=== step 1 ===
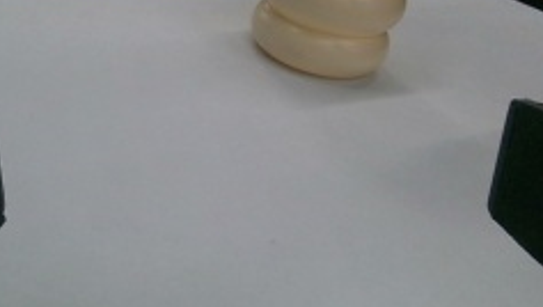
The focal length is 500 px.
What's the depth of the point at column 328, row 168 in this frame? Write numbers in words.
twenty-seven centimetres
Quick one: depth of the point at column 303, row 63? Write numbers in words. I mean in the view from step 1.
thirty-five centimetres
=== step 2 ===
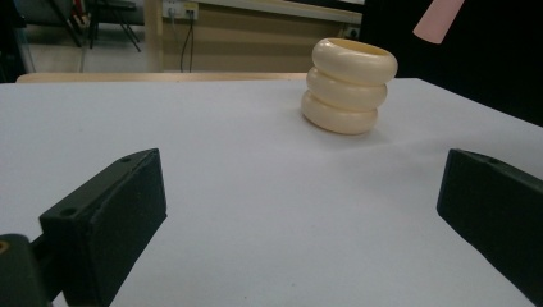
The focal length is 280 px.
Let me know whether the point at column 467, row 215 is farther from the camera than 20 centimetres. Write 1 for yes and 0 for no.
0
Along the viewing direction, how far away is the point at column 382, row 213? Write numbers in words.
twenty-four centimetres
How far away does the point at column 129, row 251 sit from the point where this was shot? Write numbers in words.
seven centimetres
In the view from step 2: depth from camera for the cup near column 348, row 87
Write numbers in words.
thirty-two centimetres
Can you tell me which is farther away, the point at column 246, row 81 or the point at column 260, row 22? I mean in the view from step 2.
the point at column 260, row 22
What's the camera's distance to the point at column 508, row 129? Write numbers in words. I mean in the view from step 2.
forty-seven centimetres
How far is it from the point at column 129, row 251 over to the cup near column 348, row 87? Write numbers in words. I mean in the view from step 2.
thirty centimetres
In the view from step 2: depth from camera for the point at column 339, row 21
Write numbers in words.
one hundred sixty-nine centimetres
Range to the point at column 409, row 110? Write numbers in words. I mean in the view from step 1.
thirty-five centimetres
